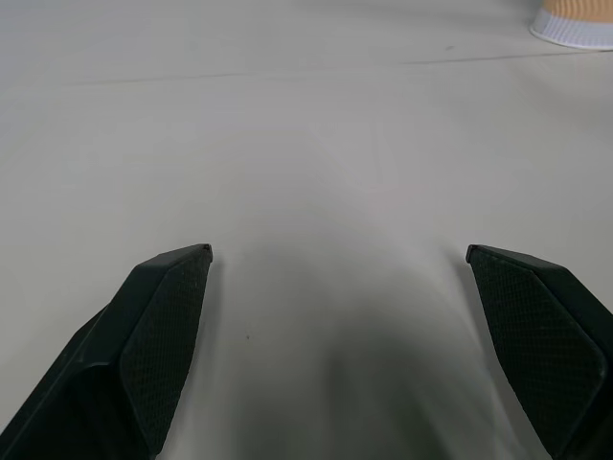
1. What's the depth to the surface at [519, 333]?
Approx. 7.6 cm.
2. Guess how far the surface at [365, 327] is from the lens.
Approx. 10.0 cm.
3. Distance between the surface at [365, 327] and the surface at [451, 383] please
Approx. 2.4 cm.
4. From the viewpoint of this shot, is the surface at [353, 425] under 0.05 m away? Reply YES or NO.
NO.
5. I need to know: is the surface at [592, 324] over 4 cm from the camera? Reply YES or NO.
YES.
